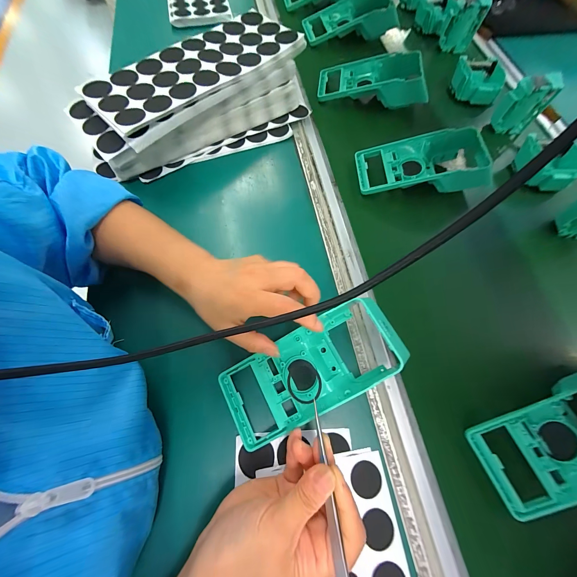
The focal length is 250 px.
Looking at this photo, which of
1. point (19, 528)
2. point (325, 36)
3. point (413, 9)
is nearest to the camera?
point (19, 528)

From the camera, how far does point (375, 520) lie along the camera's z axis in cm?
22.9

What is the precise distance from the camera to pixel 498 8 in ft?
1.846

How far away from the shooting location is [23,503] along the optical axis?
0.135 m

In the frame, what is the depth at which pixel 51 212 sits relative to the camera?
22.6 cm

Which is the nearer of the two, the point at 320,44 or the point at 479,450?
the point at 479,450

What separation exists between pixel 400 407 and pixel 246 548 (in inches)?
7.43

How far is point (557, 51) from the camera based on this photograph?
0.564 m

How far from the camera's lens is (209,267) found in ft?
0.821

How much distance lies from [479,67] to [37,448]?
0.781 metres

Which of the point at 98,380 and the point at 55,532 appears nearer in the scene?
the point at 55,532

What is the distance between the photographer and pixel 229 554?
168 mm

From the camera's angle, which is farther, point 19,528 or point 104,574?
point 104,574

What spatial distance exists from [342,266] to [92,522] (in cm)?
31.3

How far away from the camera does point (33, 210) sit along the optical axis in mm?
215

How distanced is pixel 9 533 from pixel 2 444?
0.048 m

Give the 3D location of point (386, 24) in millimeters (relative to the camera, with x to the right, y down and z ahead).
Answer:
(198, -533, 510)

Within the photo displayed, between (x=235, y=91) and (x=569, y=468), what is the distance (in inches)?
22.74

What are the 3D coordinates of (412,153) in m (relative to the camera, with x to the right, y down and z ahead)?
(0.188, -0.204, 0.383)

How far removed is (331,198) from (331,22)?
1.444 ft

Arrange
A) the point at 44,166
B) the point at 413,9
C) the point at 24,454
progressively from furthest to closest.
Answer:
the point at 413,9
the point at 44,166
the point at 24,454

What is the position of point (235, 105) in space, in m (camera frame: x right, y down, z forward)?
(-0.077, -0.267, 0.370)

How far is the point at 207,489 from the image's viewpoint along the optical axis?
0.250 metres
